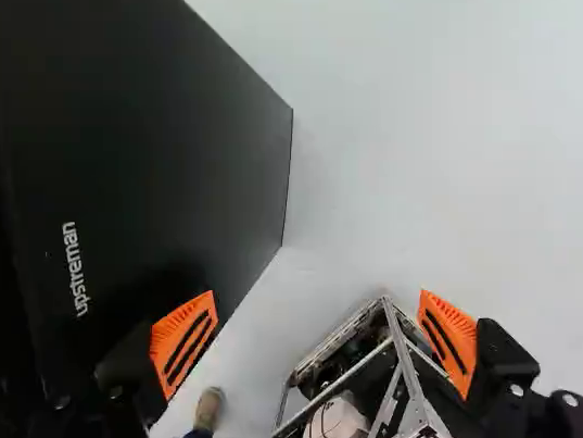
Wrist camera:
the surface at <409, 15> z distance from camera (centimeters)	75
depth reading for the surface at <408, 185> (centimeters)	83
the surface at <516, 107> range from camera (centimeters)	73
